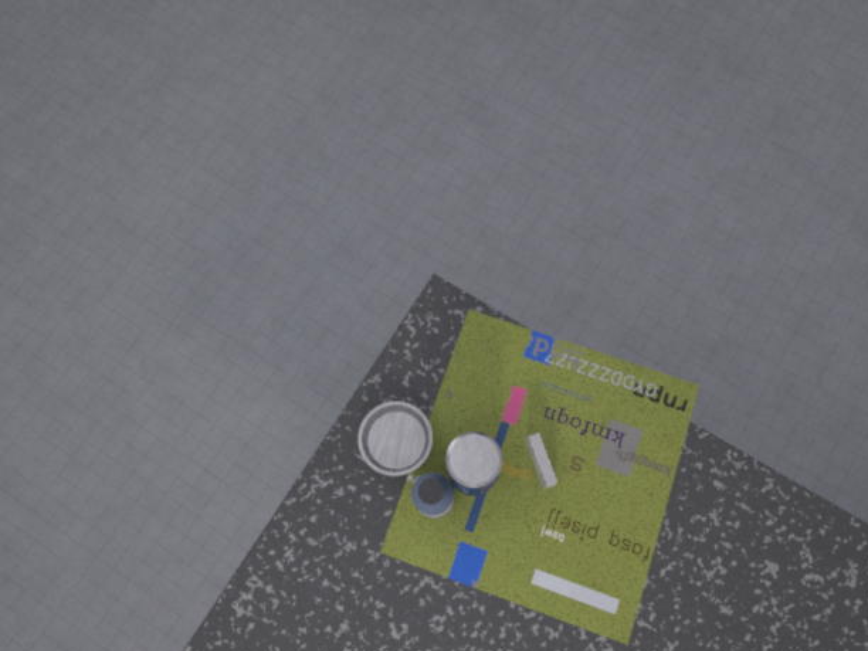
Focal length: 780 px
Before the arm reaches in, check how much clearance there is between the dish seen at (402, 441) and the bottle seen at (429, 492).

~0.017 meters

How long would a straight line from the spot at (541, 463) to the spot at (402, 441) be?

~0.186 meters

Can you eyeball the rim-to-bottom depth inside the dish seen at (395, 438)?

~0.017 meters

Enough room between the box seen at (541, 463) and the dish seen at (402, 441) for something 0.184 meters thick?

No

